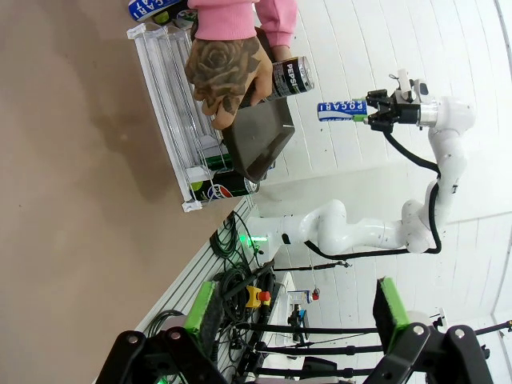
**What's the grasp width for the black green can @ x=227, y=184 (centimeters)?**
5.0 cm

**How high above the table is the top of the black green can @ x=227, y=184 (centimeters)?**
13.9 cm

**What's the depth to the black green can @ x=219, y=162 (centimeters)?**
61.3 cm

